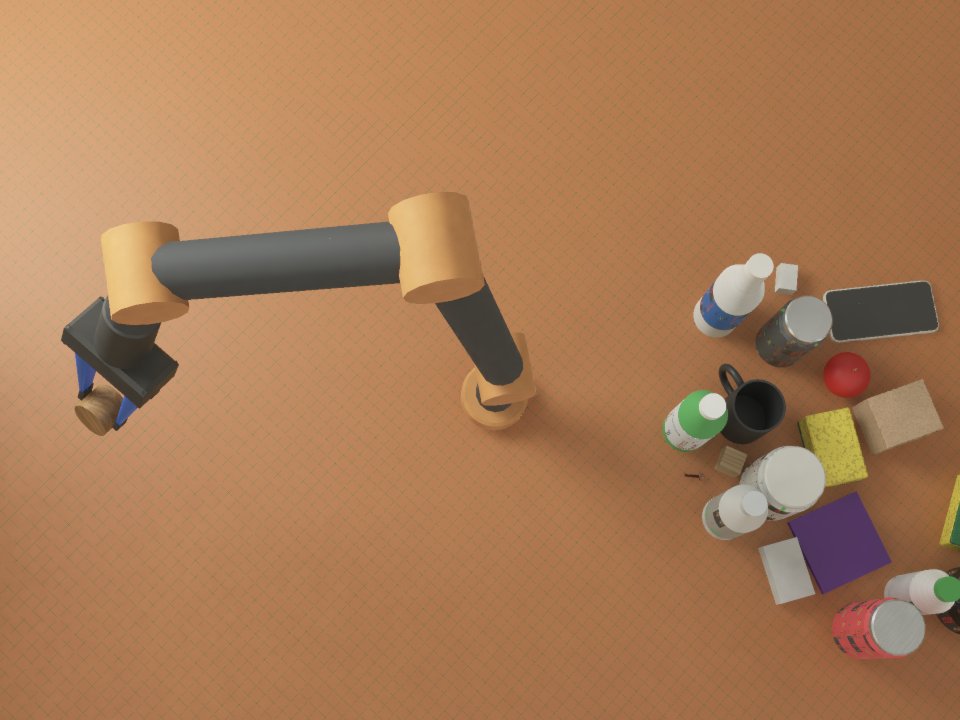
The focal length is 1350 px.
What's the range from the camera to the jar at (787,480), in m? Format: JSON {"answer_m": 1.64}
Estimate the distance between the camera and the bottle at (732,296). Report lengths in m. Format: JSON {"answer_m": 1.65}
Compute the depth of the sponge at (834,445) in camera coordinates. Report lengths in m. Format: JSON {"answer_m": 1.73}
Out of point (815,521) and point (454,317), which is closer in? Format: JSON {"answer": "point (454,317)"}
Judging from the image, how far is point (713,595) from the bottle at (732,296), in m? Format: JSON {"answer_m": 0.39}
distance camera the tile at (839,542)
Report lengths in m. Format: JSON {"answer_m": 1.74}
